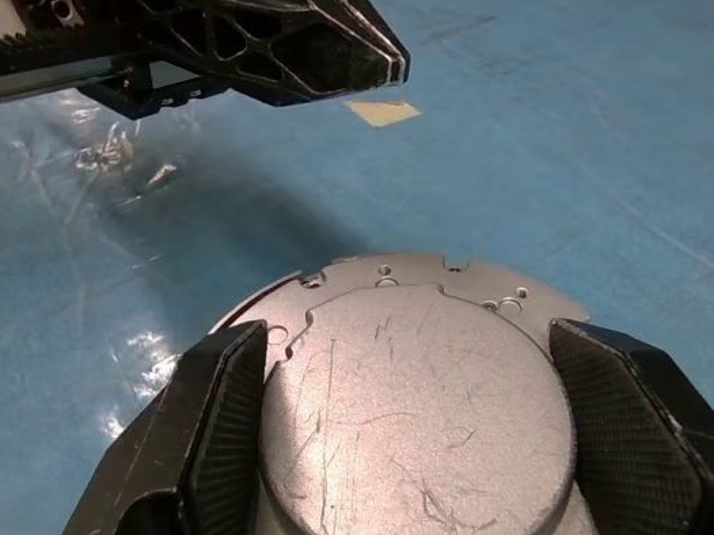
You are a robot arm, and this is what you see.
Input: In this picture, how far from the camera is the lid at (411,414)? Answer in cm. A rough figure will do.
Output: 9 centimetres
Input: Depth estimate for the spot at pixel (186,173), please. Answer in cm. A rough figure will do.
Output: 23 centimetres
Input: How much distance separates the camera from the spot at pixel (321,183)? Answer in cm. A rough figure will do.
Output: 22 centimetres
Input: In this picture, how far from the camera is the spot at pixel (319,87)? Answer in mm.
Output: 109 millimetres
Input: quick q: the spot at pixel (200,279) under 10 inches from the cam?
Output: Yes
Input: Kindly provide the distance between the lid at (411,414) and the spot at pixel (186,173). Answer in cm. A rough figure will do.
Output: 18 centimetres
